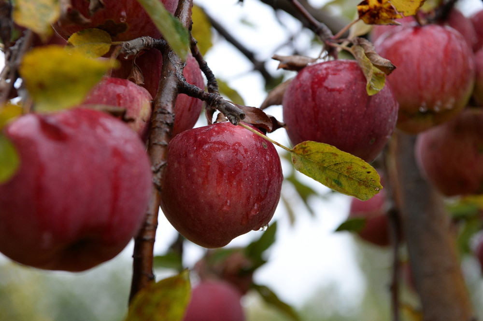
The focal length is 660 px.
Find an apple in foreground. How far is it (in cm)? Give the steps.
Location: (220, 183)
Opposite edges: (176, 229), (262, 138)
Apparent size = √((262 - 176)² + (229 - 138)²) = 125 px
Actual size ≈ 8.1 cm
Distance = focal length · actual size / apparent size = 660 · 8.1 / 125 = 42.8 cm
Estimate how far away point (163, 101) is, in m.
0.39
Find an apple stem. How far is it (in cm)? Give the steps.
Location: (265, 137)
Opposite edges: (238, 123), (292, 152)
Apparent size = √((292 - 238)² + (152 - 123)²) = 61 px
Actual size ≈ 4.0 cm
Distance = focal length · actual size / apparent size = 660 · 4.0 / 61 = 43.3 cm
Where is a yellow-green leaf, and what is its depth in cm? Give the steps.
Location: (60, 76)
Opposite edges: (22, 79), (115, 65)
Apparent size = √((115 - 22)² + (79 - 65)²) = 94 px
Actual size ≈ 4.5 cm
Distance = focal length · actual size / apparent size = 660 · 4.5 / 94 = 31.6 cm
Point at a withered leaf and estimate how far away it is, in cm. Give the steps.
Location: (293, 61)
Opposite edges: (272, 58), (316, 60)
Apparent size = √((316 - 272)² + (60 - 58)²) = 44 px
Actual size ≈ 3.5 cm
Distance = focal length · actual size / apparent size = 660 · 3.5 / 44 = 52.5 cm
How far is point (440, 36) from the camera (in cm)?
58.6
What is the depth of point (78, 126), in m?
0.33
